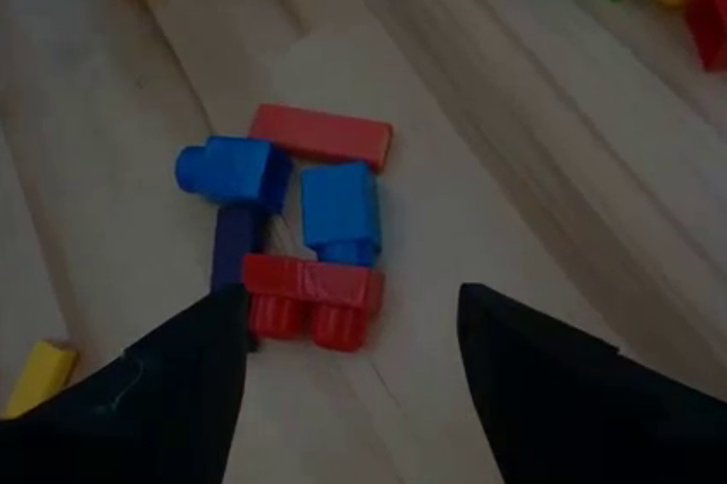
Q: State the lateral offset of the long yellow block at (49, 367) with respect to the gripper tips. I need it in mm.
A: Left by 156 mm.
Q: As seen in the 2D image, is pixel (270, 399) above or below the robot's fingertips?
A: Below.
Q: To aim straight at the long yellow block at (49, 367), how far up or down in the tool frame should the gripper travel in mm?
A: Down by 139 mm.
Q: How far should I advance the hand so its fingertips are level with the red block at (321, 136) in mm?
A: 196 mm.
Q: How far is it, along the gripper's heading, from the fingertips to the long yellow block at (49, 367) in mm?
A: 169 mm.
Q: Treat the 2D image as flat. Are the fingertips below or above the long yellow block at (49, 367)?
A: Above.
